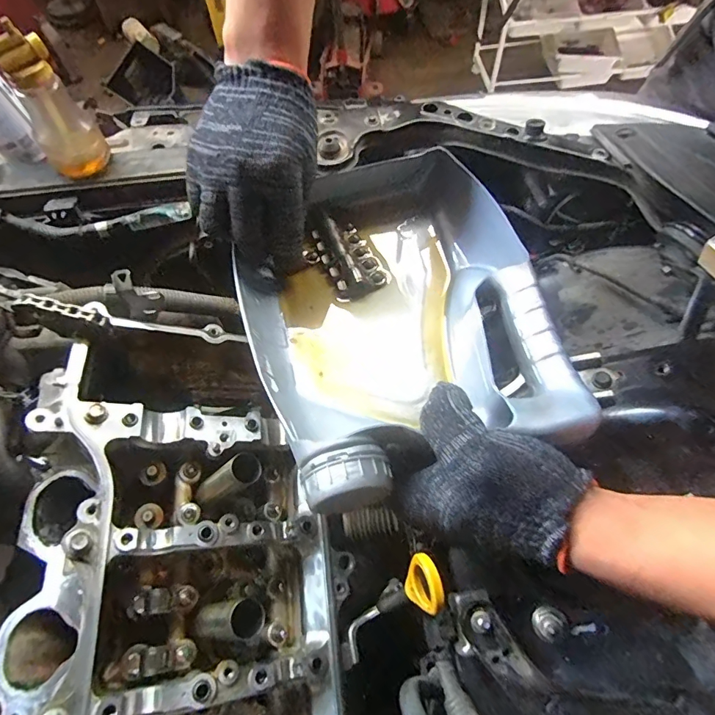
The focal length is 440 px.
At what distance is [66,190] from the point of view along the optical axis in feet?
1.801

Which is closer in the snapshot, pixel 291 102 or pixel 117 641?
pixel 291 102

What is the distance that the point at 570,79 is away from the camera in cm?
171.0

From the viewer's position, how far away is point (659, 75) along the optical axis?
55.2 centimetres

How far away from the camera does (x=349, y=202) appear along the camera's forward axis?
432 mm

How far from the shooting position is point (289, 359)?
0.356 meters

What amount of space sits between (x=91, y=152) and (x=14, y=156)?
0.437 ft

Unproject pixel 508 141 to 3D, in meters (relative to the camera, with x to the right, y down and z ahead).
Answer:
(0.186, -0.267, 0.541)

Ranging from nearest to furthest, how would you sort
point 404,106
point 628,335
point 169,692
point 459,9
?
point 169,692
point 628,335
point 404,106
point 459,9

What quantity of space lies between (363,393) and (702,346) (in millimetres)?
257

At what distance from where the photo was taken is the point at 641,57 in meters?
1.695

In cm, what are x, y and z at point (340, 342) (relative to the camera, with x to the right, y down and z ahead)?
(-1.5, -1.3, 37.1)

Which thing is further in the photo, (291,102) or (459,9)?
(459,9)

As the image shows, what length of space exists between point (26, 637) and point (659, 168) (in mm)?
756

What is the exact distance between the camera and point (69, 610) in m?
0.353

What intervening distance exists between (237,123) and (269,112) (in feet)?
0.080

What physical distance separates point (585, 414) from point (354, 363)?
6.88 inches

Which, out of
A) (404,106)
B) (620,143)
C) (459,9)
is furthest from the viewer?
(459,9)

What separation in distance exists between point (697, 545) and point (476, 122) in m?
0.523

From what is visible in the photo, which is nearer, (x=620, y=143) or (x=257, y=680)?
(x=257, y=680)

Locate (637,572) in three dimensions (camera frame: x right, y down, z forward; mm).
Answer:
(136, 105, 213)

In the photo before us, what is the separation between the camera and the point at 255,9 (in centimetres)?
30.9

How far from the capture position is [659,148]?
0.506 meters
